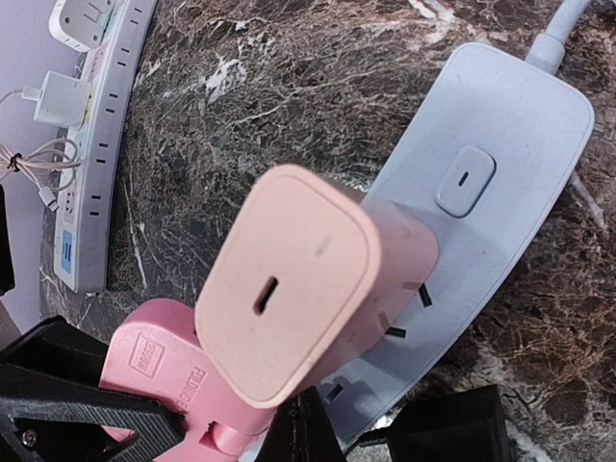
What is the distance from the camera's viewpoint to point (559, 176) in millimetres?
60

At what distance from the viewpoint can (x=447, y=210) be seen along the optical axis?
0.076m

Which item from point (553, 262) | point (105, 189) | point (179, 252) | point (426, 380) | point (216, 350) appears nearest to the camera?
point (216, 350)

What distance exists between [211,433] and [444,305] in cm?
8.4

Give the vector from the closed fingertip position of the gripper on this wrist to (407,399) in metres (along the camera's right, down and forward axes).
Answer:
(0.039, 0.009, 0.012)

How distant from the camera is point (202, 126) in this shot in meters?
0.175

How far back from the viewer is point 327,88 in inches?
5.11

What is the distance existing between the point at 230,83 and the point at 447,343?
160 mm

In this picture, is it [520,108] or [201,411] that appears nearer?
[520,108]

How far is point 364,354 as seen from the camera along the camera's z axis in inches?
3.45

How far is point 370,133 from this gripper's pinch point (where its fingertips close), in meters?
0.096

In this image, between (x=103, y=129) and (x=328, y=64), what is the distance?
0.192 metres

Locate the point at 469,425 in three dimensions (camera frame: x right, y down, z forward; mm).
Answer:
(46, 52, 70)

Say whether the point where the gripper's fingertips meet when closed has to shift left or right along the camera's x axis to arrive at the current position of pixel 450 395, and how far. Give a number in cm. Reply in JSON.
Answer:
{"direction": "right", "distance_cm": 5.2}

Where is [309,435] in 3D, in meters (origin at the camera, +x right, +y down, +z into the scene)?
(0.002, 0.047, 0.066)

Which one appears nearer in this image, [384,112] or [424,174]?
[424,174]

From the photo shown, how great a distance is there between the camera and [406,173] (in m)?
0.083

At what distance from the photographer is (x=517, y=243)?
6.6 centimetres

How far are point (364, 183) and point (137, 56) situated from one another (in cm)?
23.8

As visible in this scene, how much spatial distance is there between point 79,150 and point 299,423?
0.261 meters

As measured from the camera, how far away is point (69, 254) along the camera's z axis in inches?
8.95

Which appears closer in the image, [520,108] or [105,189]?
[520,108]

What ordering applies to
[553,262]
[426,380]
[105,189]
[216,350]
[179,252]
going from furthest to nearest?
[105,189], [179,252], [426,380], [553,262], [216,350]

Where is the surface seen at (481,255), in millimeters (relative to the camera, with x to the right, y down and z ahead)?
(44, 6, 71)

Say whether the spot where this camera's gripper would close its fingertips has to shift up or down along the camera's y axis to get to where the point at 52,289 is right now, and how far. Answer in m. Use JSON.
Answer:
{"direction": "down", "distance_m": 0.028}

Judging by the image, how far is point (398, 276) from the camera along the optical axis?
56 millimetres

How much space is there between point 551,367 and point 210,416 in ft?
0.360
